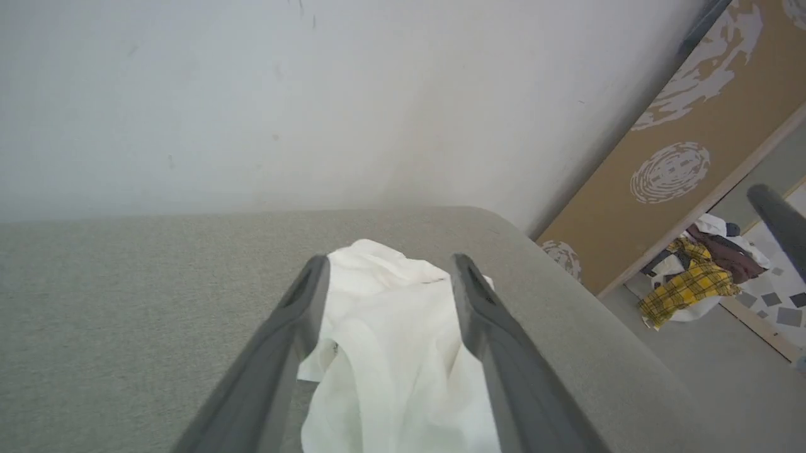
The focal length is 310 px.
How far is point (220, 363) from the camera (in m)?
0.200
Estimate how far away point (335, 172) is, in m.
0.518
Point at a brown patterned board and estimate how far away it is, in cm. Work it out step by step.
Position in the image: (679, 163)
Endpoints: (648, 107), (738, 180)
Apparent span = sqrt((738 - 648)**2 + (180 - 107)**2) = 116 px
Real span ~ 26.0 cm
Distance = focal length * real span / apparent span = 310 * 26.0 / 116 = 69.5 cm
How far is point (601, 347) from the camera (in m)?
0.383
